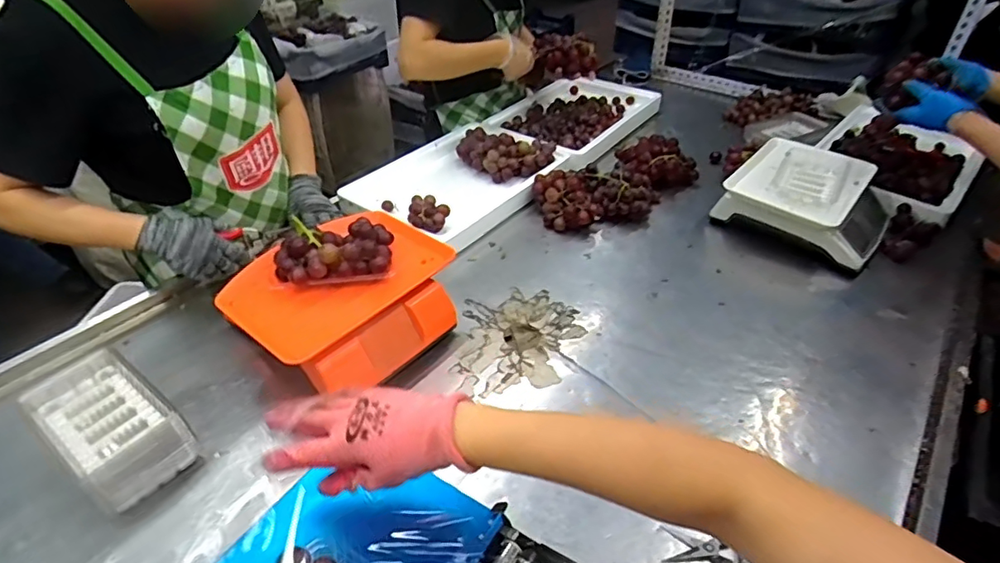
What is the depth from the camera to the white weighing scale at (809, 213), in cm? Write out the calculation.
Opposite edges: (723, 180), (882, 239)
True size parallel to the image plane: about 33.3 cm
Size in the image = sqrt((882 - 723)^2 + (239 - 180)^2) = 170 px
Focal length: about 550 px
Distance = focal length * true size / size in the image = 550 * 33.3 / 170 = 107.7 cm
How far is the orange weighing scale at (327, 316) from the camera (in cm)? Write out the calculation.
Opposite edges: (277, 360), (434, 238)
True size parallel to the image plane: about 29.2 cm
Size in the image = sqrt((434 - 277)^2 + (360 - 238)^2) = 199 px
Distance = focal length * true size / size in the image = 550 * 29.2 / 199 = 80.7 cm
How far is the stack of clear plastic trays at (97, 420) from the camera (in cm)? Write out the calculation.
Opposite edges: (59, 372), (158, 488)
True size parallel to the image plane: about 18.9 cm
Size in the image = sqrt((158 - 59)^2 + (488 - 372)^2) = 153 px
Distance = focal length * true size / size in the image = 550 * 18.9 / 153 = 67.9 cm
